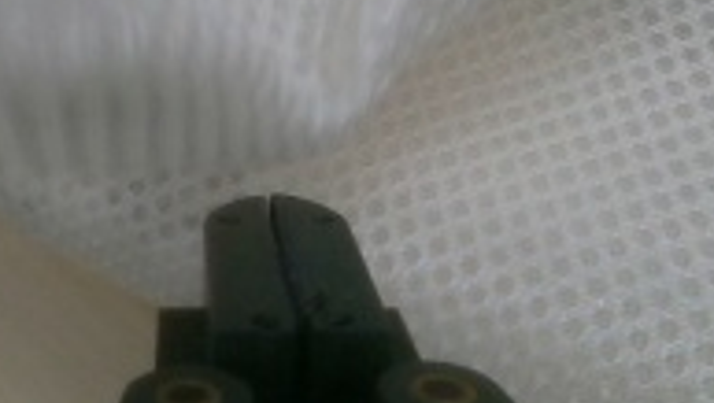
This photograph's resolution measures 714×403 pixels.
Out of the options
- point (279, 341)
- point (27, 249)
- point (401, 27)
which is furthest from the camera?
point (27, 249)

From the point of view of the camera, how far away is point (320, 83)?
0.104 metres

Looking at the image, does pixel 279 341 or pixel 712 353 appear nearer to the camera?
pixel 279 341

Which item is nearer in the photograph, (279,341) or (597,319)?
(279,341)

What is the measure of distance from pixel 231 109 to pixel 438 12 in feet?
0.097

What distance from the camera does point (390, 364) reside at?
0.078m

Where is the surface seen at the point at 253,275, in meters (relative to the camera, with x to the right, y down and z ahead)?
(-0.011, 0.008, 0.084)

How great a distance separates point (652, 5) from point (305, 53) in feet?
0.186

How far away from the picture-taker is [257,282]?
0.083 m

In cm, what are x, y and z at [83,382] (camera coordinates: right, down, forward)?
(-4.9, 3.3, 13.9)

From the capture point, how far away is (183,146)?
0.349 ft

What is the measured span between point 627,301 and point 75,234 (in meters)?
0.075

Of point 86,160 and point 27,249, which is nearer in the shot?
point 86,160

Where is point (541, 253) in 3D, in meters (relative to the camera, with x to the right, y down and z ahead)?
(0.025, 0.007, 0.121)

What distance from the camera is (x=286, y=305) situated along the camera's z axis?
0.080m

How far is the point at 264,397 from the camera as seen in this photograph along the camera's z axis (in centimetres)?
7.6

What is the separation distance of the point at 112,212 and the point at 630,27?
81mm

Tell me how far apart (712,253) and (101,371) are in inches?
3.82

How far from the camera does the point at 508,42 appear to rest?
0.126 meters

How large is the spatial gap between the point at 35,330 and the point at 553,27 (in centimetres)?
10.0

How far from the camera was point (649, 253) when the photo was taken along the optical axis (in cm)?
11.9

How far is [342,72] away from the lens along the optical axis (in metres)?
0.104

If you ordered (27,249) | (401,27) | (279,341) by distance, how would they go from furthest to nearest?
1. (27,249)
2. (401,27)
3. (279,341)
